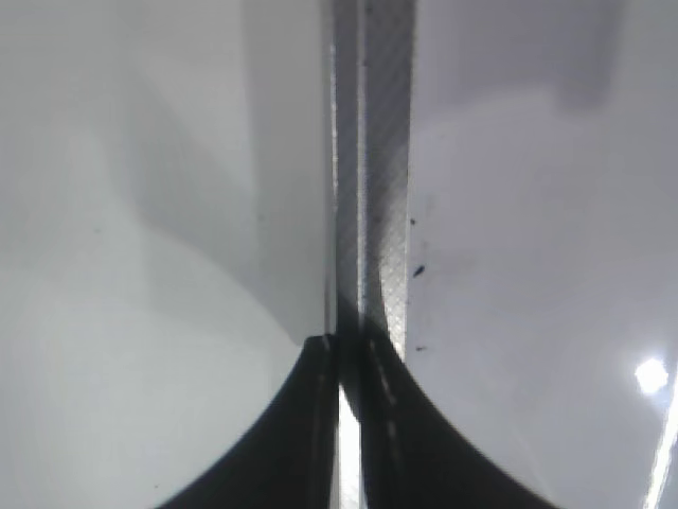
Which has more distance from the camera: the surface at (124,27) or the surface at (530,312)?
surface at (530,312)
Which has more distance from the camera: the surface at (237,386) or the surface at (105,53)?
surface at (237,386)
Which has more distance from the camera: the surface at (536,472) or the surface at (272,123)?
surface at (536,472)
